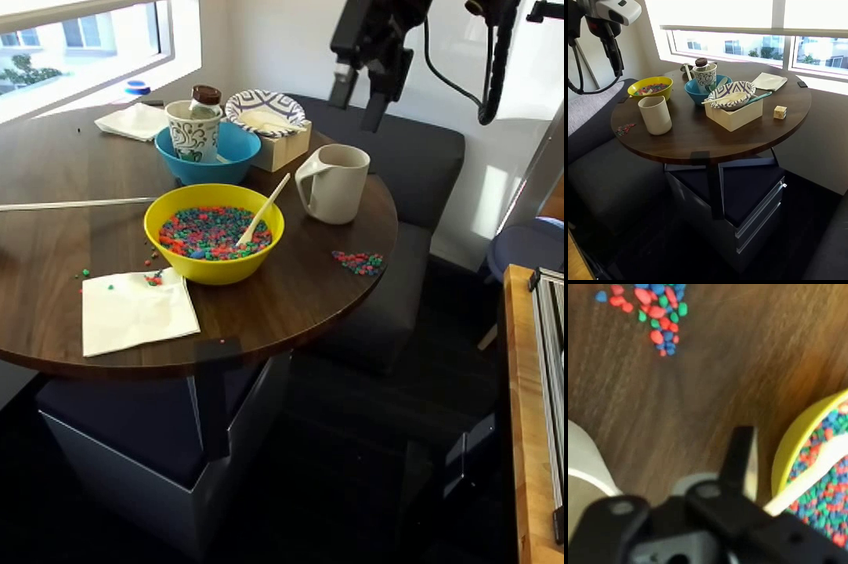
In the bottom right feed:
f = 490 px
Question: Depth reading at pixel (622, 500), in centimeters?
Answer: 11.4cm

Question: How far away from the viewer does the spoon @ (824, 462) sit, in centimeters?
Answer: 32.5cm

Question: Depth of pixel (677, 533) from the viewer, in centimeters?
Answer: 11.6cm

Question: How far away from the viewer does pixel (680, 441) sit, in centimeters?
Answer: 34.4cm

